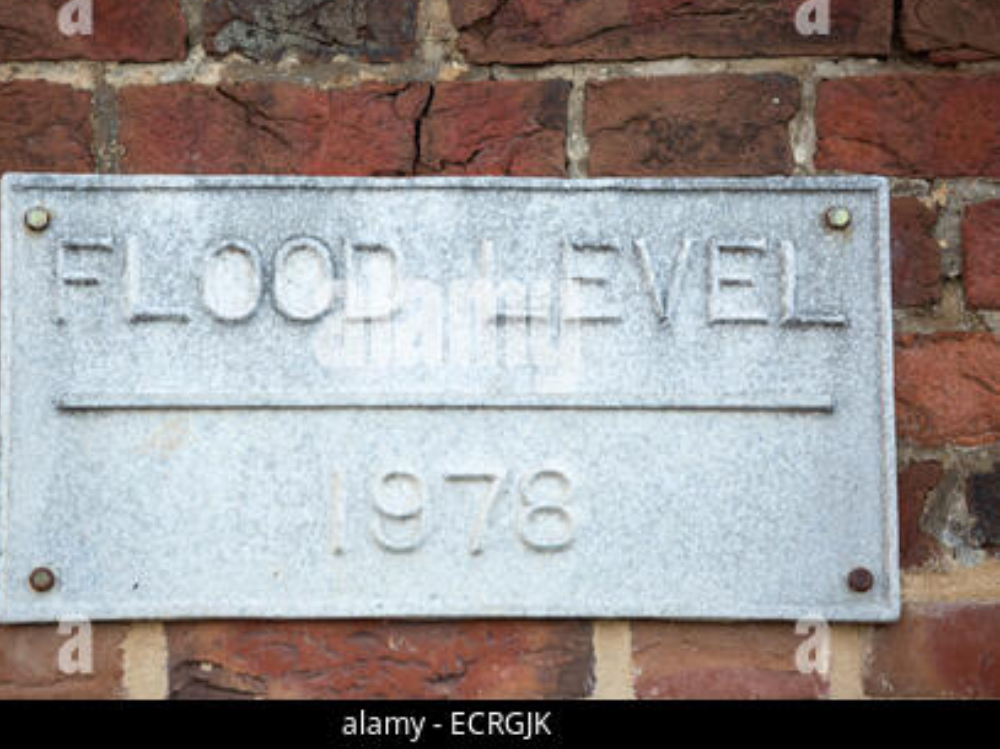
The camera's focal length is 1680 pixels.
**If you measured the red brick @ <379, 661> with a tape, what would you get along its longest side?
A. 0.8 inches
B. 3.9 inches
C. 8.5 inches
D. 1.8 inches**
C

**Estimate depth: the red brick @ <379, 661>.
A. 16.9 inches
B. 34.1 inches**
B

